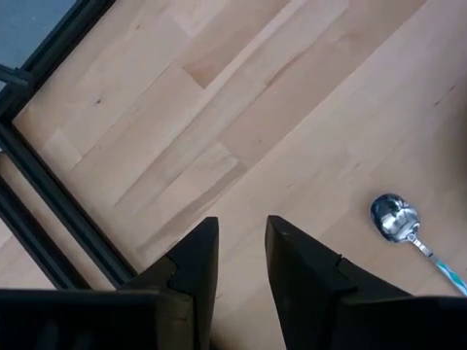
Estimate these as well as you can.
Sideways adjustment for the metal spoon @ (395,218), in cm? Tell me briefly.
I'd say 15.6 cm to the right.
What's the camera depth reading for the metal spoon @ (395,218), in cm? Tell me briefly.
Depth: 28.3 cm.
